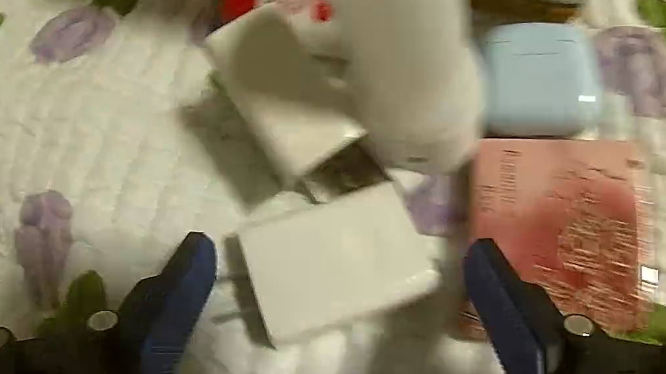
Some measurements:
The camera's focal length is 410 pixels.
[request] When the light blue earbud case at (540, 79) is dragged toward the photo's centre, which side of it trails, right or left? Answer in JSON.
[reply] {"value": "right"}
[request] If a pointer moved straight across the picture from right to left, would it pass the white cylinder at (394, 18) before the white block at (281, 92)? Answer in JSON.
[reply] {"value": "yes"}
